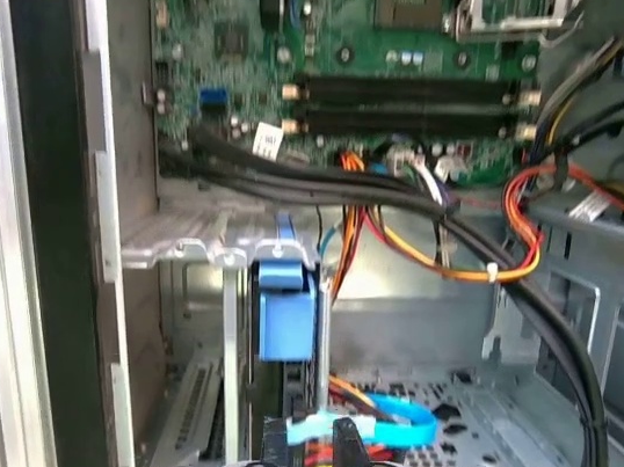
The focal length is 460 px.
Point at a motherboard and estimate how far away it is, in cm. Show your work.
Location: (332, 57)
Edge pixels: (156, 75), (535, 75)
Size in pixels = 535 - 156 = 379 px
True size ~ 24.1 cm
Distance = focal length * true size / size in pixels = 460 * 24.1 / 379 = 29.3 cm
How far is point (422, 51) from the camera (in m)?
0.29
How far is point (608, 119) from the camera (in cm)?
31.0
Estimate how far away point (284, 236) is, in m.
0.20
